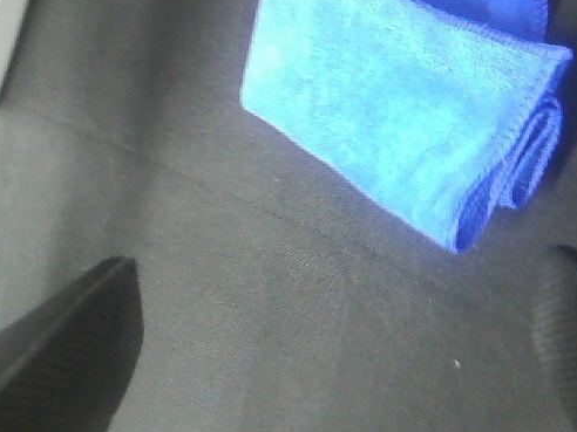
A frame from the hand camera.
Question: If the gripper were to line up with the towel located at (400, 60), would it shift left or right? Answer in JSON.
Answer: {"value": "right"}

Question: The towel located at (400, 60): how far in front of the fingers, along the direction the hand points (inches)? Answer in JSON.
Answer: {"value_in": 7.1}

